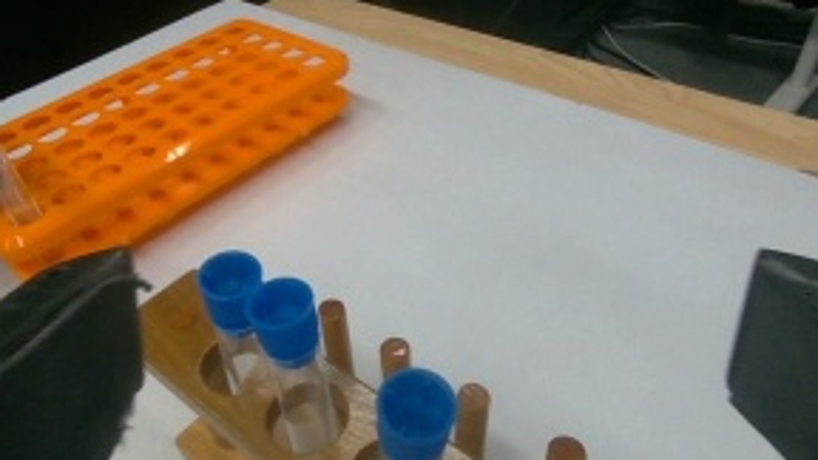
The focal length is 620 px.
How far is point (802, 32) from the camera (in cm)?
176.0
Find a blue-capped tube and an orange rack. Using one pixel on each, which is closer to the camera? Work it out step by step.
Blue-capped tube: at (416, 398), depth ≈ 12.6 cm
Orange rack: at (143, 143), depth ≈ 35.6 cm
Comparison: 12.6 < 35.6
Closer: blue-capped tube
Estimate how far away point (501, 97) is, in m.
0.447
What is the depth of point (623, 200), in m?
0.352
